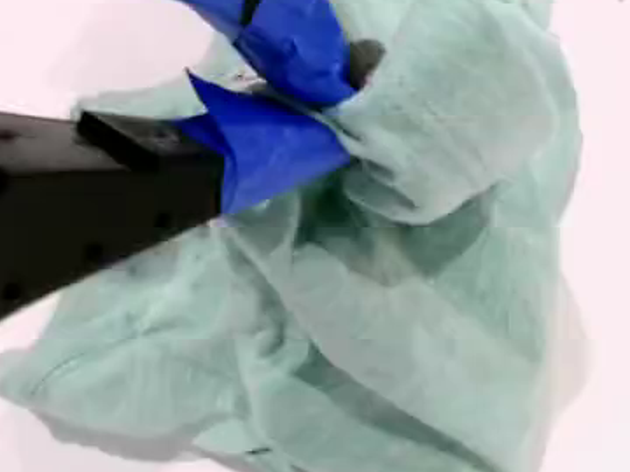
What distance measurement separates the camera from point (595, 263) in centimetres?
13.2

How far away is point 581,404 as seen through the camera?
127 mm

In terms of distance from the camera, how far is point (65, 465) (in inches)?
8.22

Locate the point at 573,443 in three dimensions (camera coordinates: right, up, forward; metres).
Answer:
(0.048, -0.038, 0.127)

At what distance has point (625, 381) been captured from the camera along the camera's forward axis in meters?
0.124

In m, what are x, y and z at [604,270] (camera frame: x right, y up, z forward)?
(0.056, -0.007, 0.131)

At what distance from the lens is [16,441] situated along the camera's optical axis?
22.5 cm

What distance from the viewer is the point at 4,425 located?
231 millimetres

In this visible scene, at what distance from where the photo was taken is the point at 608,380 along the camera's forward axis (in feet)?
0.412

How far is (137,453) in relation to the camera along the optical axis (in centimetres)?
19.1

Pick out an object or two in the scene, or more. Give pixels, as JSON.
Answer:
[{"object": "tshirt", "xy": [413, 345]}]
